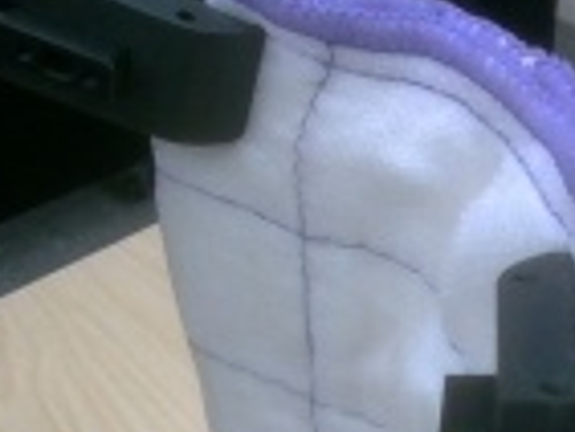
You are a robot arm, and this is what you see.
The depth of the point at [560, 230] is 4.4 inches.
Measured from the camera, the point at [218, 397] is 7.2 inches away.
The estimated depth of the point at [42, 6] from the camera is 5.7 inches.
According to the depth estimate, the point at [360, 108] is 5.2 inches from the camera.
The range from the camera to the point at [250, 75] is 5.4 inches.
